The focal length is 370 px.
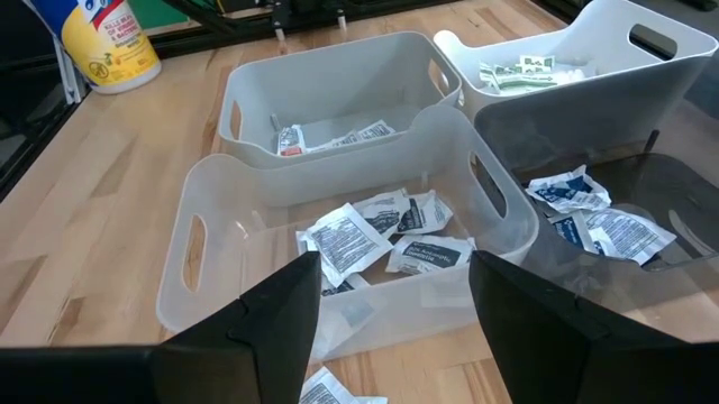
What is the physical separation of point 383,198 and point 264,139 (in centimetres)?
16.5

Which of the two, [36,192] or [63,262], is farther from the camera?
[36,192]

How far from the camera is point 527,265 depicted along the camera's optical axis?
195 mm

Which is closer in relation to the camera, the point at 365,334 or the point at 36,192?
the point at 365,334

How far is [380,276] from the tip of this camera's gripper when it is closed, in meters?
0.133

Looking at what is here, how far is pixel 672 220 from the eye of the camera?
251mm

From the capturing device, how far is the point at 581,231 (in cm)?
22.7

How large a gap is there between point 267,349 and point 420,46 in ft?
1.159

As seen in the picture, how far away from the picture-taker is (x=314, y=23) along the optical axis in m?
0.611

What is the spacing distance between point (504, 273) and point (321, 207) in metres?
0.228

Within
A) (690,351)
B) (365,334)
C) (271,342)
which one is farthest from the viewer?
(365,334)

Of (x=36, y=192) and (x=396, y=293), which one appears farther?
(x=36, y=192)

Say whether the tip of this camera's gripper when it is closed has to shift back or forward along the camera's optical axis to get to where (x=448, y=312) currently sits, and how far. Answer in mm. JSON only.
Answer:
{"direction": "forward", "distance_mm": 89}

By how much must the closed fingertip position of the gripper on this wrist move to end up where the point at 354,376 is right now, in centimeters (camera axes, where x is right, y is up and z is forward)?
(-1.9, -7.9, 9.6)

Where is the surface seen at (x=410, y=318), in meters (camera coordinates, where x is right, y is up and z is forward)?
(0.022, -0.061, 0.193)

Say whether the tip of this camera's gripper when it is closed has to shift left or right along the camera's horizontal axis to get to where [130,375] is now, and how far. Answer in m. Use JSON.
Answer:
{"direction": "left", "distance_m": 0.034}

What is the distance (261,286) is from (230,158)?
19.5cm

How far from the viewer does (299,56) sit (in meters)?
0.359

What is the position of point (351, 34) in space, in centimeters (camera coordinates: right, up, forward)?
(-3.0, 27.2, 58.3)

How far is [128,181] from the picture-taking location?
1.232ft

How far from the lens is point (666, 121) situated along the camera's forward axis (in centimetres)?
28.8

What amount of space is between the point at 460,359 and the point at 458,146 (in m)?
0.132

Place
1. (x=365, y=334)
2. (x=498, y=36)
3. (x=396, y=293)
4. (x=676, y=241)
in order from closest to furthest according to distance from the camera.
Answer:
(x=396, y=293)
(x=365, y=334)
(x=676, y=241)
(x=498, y=36)

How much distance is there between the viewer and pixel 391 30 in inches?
22.42

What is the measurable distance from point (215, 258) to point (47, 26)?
466 millimetres

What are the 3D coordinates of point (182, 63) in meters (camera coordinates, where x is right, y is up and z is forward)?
(-0.306, 0.229, 0.590)

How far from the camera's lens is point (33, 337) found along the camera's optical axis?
0.255 meters
